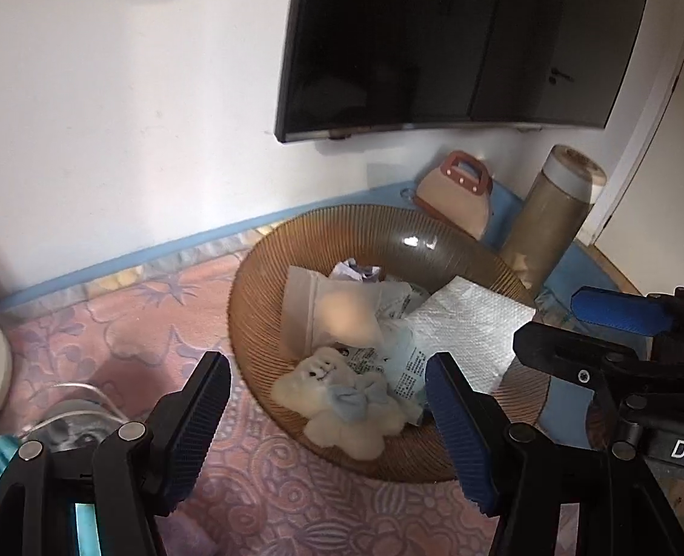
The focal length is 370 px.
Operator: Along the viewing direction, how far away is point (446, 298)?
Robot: 33 cm, roughly.
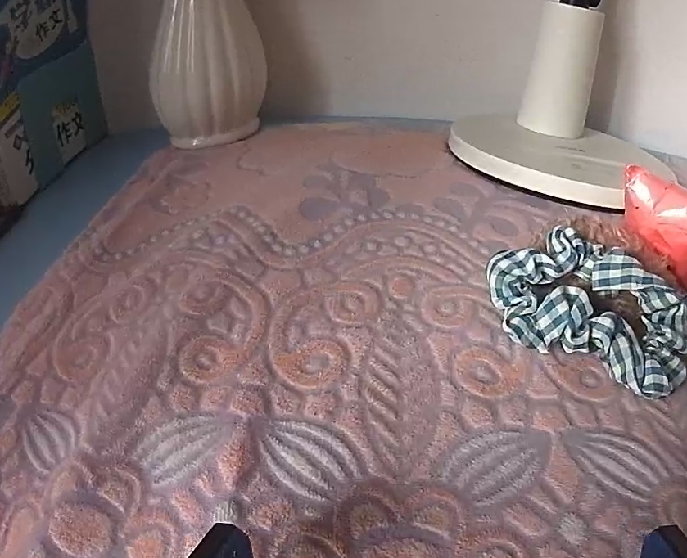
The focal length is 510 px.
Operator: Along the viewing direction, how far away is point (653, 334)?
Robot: 15 cm, roughly.
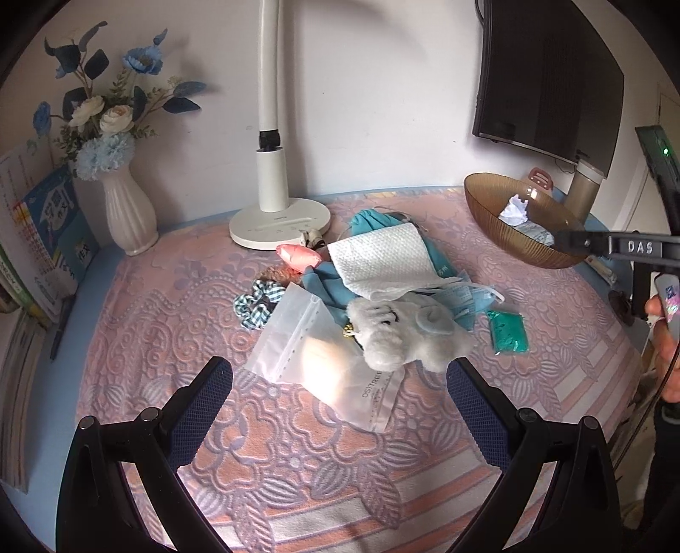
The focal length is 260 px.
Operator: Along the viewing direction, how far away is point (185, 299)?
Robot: 27 cm, roughly.
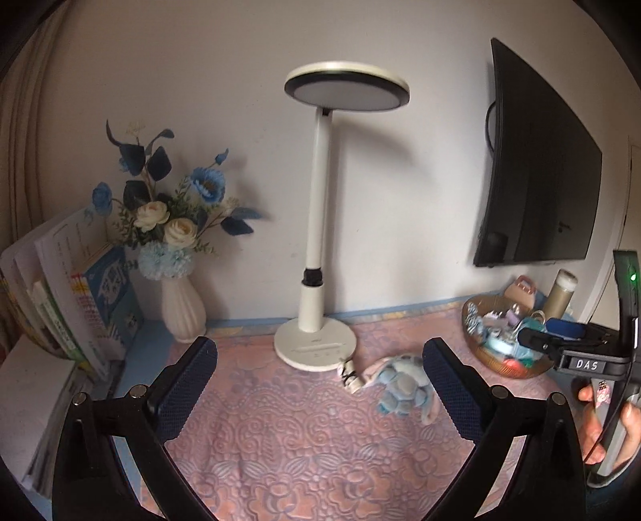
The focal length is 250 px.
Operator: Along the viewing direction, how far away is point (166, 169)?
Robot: 32 cm, roughly.
